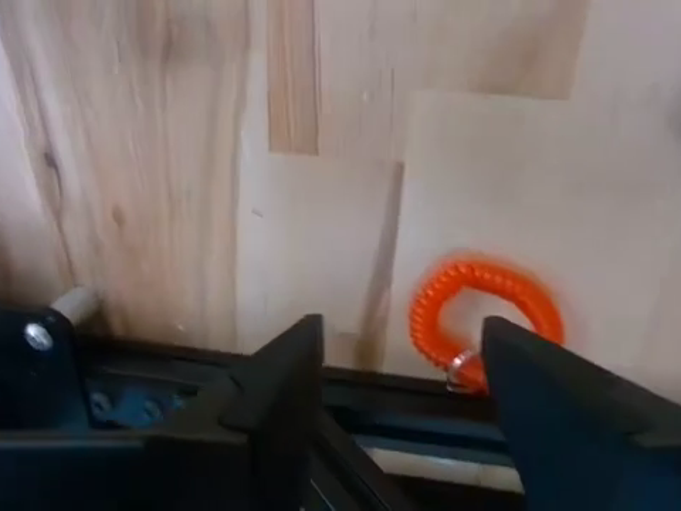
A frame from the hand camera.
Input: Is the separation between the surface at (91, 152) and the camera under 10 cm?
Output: No.
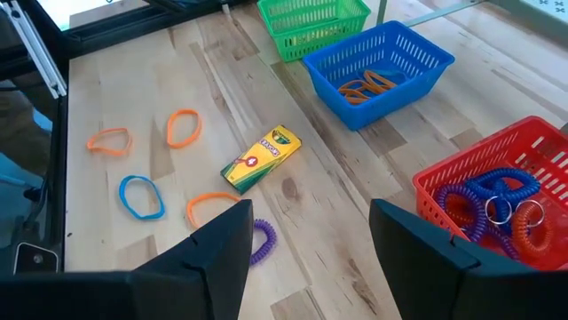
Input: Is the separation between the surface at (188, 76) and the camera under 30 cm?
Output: No.
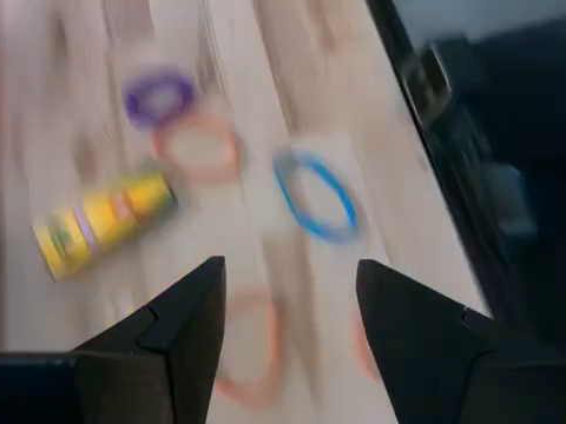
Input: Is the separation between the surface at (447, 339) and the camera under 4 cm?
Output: No.
